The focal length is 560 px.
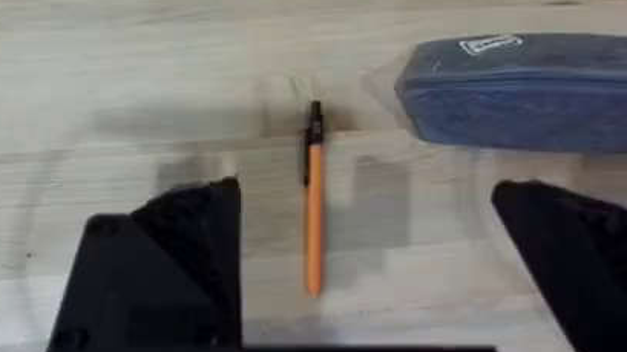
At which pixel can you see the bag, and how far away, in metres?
[567, 95], 0.371 metres

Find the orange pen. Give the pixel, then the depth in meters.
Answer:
(315,215), 0.422 meters

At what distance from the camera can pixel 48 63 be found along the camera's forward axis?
1.275ft

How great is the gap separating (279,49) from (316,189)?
0.110 meters

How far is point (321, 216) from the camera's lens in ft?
1.397

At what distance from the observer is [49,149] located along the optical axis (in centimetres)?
39.0

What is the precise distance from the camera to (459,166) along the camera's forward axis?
45.2cm

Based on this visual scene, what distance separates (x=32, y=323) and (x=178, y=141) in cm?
17.0

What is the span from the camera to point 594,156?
47.4cm

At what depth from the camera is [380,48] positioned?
1.437 feet

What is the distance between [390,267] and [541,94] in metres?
0.165

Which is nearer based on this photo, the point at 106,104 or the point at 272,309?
the point at 106,104

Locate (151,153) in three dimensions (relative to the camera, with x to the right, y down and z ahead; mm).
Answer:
(-121, -16, 404)

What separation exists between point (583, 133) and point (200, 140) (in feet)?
0.890

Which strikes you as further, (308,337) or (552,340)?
(552,340)

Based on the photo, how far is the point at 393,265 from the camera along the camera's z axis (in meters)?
0.443

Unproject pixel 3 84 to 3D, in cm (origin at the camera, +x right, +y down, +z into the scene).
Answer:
(-22.6, -6.7, 38.2)

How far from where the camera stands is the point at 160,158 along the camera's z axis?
40.6cm
